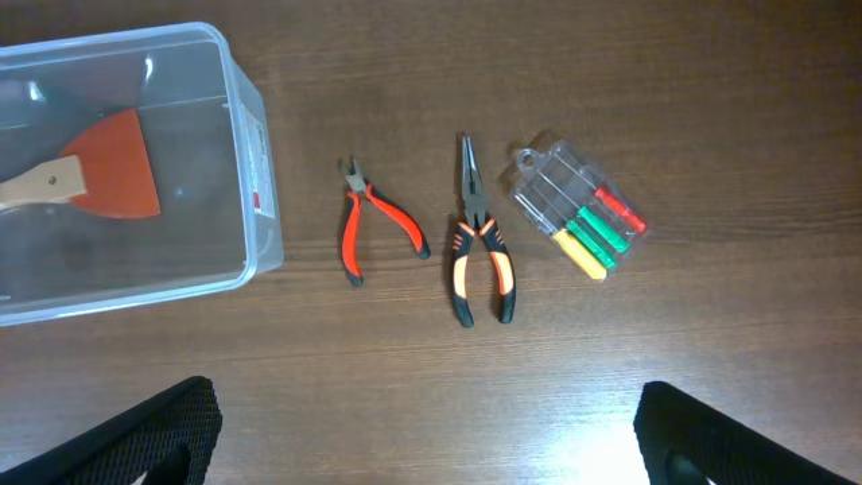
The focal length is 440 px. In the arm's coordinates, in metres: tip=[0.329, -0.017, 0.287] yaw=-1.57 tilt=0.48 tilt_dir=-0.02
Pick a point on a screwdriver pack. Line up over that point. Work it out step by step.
Screwdriver pack: at (573, 202)
Going straight down, the gripper lands at: (424, 295)
Error right in the image ≈ 0.133 m
Error up in the image ≈ 0.084 m
Image right, in the arm's axes = (cos(yaw), sin(yaw)) = (cos(-1.57), sin(-1.57)) = (0.001, -1.000)
Image up, in the arm's axes = (-sin(yaw), cos(yaw)) = (1.000, 0.001)
Move = error right × image right + error up × image up = 0.133 × (0.001, -1.000) + 0.084 × (1.000, 0.001) = (0.084, -0.133) m
Goal = tip + move = (0.329, -0.017) + (0.084, -0.133) = (0.413, -0.150) m
Length of the move = √(0.084² + (-0.133)²) = 0.157 m
Lined up before the move (within 0.02 m)? 0.157 ≥ 0.02, so no
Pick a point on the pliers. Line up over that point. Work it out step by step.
Pliers: at (360, 186)
Going straight down, the gripper lands at: (424, 295)
Error right in the image ≈ -0.058 m
Error up in the image ≈ 0.096 m
Image right, in the arm's axes = (cos(yaw), sin(yaw)) = (cos(-1.57), sin(-1.57)) = (0.001, -1.000)
Image up, in the arm's axes = (-sin(yaw), cos(yaw)) = (1.000, 0.001)
Move = error right × image right + error up × image up = -0.058 × (0.001, -1.000) + 0.096 × (1.000, 0.001) = (0.096, 0.058) m
Goal = tip + move = (0.329, -0.017) + (0.096, 0.058) = (0.425, 0.041) m
Length of the move = √(0.096² + 0.058²) = 0.112 m
Lined up before the move (within 0.02 m)? 0.112 ≥ 0.02, so no
